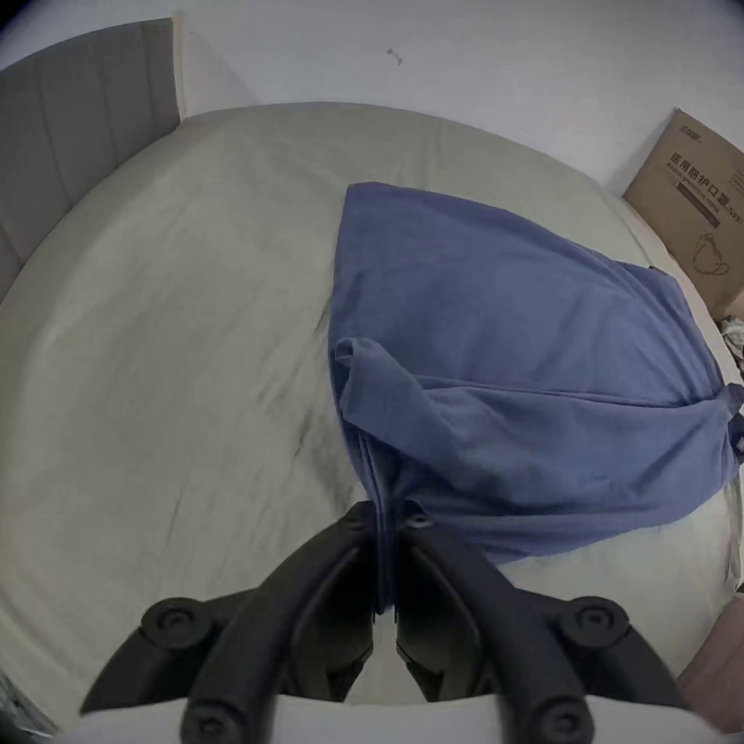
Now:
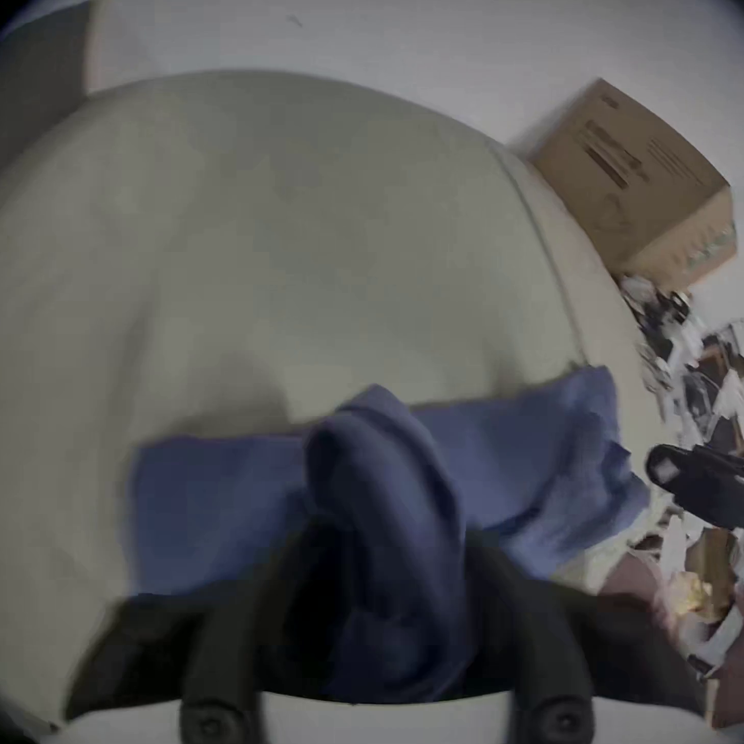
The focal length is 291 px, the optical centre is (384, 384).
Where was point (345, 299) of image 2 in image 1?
[572, 379]
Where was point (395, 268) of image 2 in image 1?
[594, 345]
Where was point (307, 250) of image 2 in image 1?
[532, 327]
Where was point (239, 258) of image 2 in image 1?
[482, 334]
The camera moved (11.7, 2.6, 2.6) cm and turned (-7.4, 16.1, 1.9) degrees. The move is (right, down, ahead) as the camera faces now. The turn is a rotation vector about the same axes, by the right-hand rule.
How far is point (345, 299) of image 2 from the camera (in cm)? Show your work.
Match in image 1: (572, 379)
Lens distortion: too large to triangulate
Estimated depth ≈ 20.8 cm
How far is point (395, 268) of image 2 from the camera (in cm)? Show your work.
Match in image 1: (594, 345)
Lens distortion: too large to triangulate
Estimated depth ≈ 24.1 cm
